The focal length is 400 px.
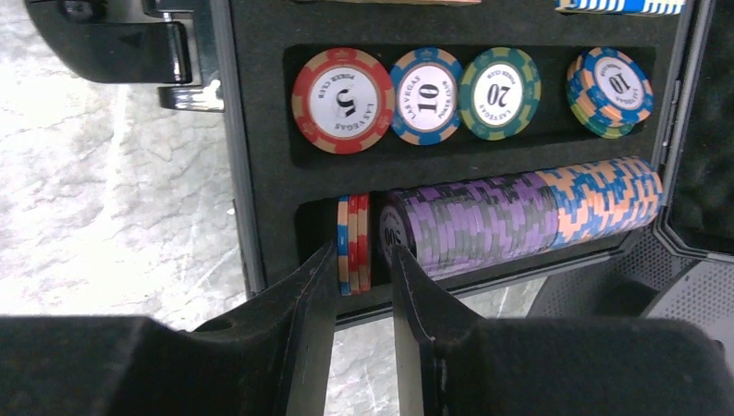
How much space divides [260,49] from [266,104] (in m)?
0.016

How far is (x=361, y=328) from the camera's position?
0.232 metres

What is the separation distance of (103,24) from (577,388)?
0.153 meters

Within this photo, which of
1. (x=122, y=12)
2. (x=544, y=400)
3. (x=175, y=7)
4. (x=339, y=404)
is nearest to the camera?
(x=544, y=400)

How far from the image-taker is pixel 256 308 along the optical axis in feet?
0.285

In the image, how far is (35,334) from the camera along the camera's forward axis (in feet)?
0.111

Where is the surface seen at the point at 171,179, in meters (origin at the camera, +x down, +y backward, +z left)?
(-0.012, -0.173, 0.083)

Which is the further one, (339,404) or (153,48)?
(339,404)

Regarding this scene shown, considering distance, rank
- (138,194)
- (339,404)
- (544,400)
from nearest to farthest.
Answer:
(544,400)
(138,194)
(339,404)

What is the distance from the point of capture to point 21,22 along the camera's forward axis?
14.1 centimetres

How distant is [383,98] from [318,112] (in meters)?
0.026

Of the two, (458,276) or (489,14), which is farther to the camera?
(458,276)

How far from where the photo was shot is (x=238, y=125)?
0.124 metres

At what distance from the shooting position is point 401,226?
0.145 meters

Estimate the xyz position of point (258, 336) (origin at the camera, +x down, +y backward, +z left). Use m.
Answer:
(0.021, -0.066, 0.018)

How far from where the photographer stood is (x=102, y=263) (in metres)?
0.173

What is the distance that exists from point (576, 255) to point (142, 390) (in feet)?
0.693

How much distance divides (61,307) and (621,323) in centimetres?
20.8

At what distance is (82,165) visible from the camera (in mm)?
160

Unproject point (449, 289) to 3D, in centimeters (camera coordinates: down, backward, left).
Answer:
(3.6, -17.8, -3.7)

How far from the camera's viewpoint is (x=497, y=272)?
7.33 inches

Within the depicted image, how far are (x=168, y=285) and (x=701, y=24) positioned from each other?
0.274 m
